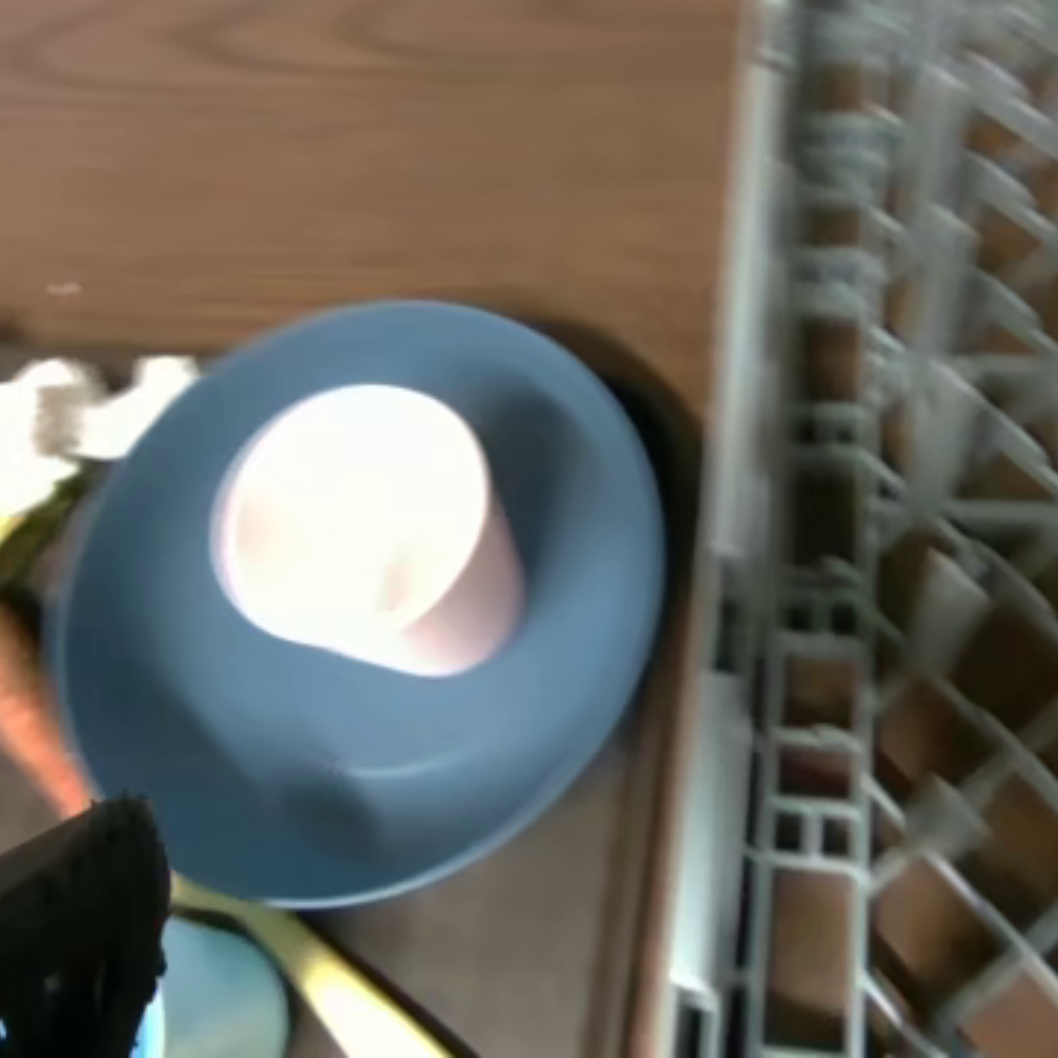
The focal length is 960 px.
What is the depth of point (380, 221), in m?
0.424
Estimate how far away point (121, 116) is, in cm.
48.3
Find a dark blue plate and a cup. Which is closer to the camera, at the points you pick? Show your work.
Dark blue plate: at (339, 777), depth ≈ 32.3 cm
Cup: at (365, 559), depth ≈ 25.7 cm
Comparison: 25.7 < 32.3
Closer to the camera: cup
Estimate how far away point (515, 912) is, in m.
0.297
